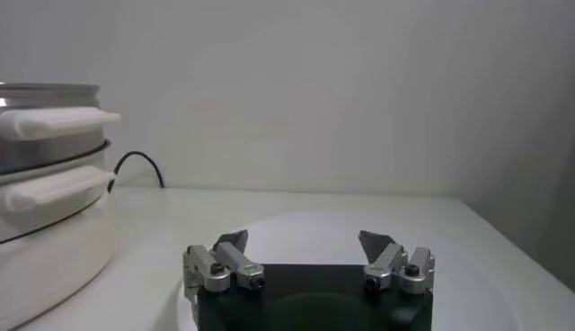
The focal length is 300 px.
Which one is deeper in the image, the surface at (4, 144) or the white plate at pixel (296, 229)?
The white plate at pixel (296, 229).
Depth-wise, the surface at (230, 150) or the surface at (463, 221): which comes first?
The surface at (463, 221).
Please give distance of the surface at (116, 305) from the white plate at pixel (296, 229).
22.6 cm.
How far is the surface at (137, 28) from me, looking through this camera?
58.2 cm.
